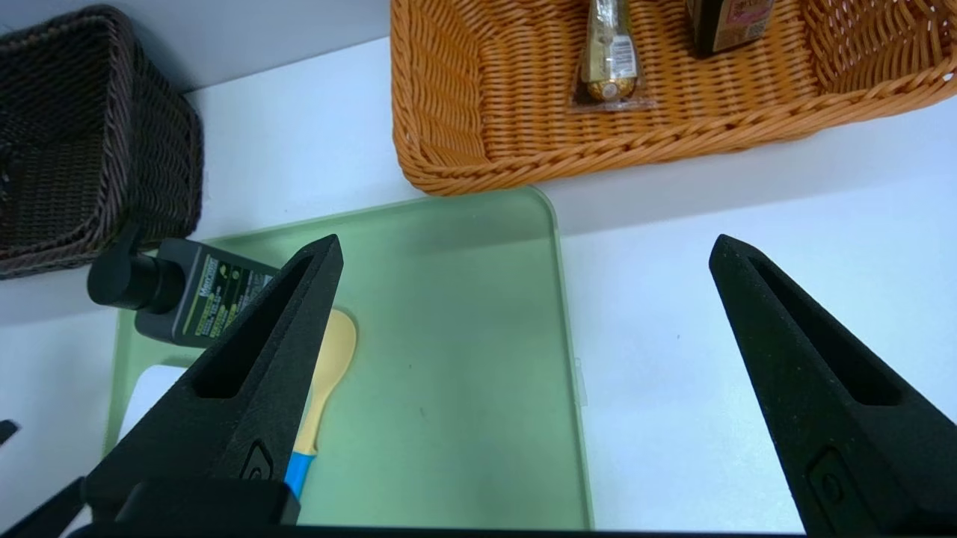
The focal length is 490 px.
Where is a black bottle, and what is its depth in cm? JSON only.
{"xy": [188, 288], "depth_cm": 28.5}
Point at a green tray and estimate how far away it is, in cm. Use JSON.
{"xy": [453, 449], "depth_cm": 32.5}
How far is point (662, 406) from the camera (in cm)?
29.9
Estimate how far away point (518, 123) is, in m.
0.355
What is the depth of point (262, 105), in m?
0.444
